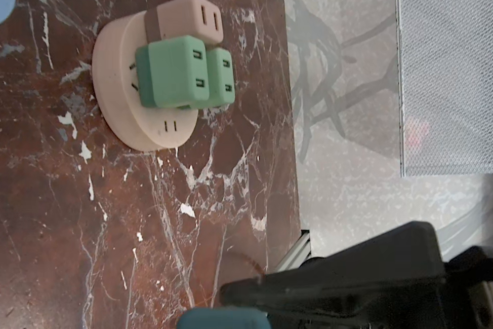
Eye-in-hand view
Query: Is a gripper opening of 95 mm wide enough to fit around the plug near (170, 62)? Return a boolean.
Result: true
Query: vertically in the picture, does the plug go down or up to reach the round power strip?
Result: down
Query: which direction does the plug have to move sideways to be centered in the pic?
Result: right
